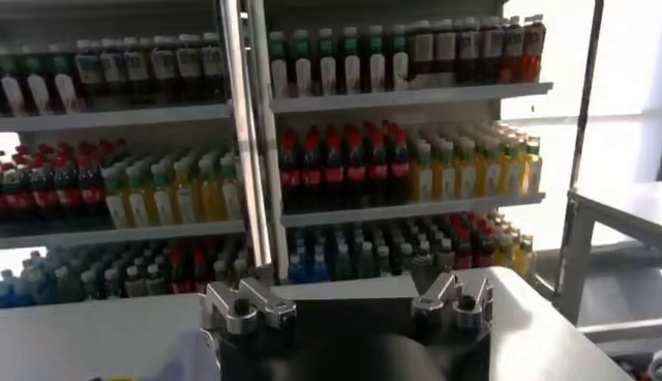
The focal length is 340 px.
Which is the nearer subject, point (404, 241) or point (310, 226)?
point (404, 241)

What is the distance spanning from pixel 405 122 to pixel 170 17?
95.5 centimetres

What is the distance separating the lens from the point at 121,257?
4.043 feet

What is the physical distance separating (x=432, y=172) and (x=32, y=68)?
1.229 m

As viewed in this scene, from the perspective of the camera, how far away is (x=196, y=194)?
1087 millimetres

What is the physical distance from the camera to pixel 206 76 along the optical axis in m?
1.022

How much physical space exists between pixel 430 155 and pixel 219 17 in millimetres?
730

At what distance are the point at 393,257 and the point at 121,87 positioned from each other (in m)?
1.012

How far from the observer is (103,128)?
132.4 centimetres

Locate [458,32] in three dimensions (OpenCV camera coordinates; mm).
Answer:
(375, -490, 1032)

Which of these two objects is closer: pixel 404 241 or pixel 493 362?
pixel 493 362

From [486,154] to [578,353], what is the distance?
0.790m

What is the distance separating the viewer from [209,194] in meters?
1.086

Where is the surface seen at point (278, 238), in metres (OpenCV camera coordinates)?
(-0.179, 0.139, 1.092)

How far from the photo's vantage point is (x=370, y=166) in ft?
3.578

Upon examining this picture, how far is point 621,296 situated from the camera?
68.75 inches

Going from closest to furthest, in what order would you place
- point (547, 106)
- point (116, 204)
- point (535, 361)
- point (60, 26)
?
point (535, 361), point (116, 204), point (60, 26), point (547, 106)

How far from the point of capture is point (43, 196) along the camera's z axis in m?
1.044

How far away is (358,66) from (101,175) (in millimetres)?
859

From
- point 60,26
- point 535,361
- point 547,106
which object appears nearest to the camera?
point 535,361

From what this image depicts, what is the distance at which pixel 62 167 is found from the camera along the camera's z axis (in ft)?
3.426

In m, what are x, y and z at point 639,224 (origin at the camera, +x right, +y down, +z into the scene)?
(0.695, 0.067, 0.775)

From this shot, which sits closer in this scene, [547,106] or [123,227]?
[123,227]
